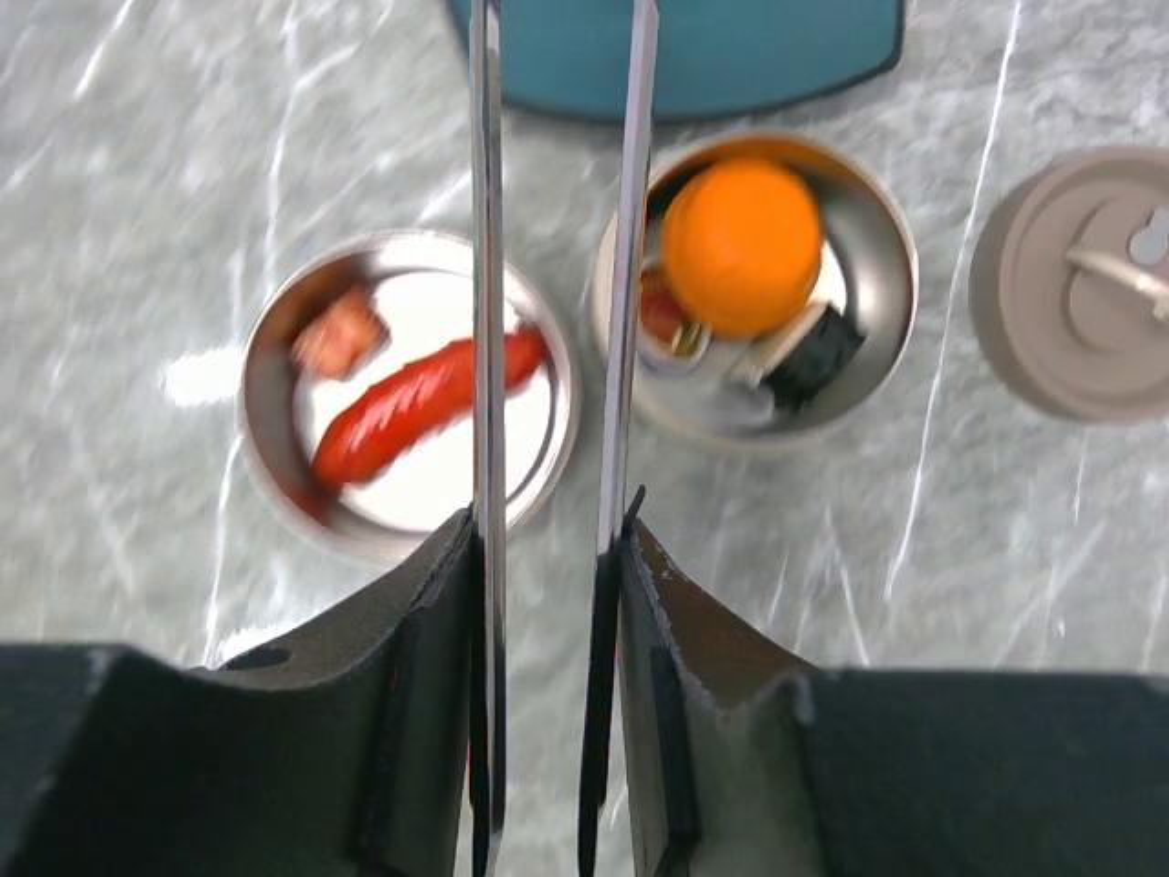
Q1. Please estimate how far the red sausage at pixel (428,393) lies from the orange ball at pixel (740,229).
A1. Roughly 12.3 cm.

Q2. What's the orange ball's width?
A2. Roughly 5.5 cm.

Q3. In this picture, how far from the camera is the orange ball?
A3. Roughly 24.4 cm.

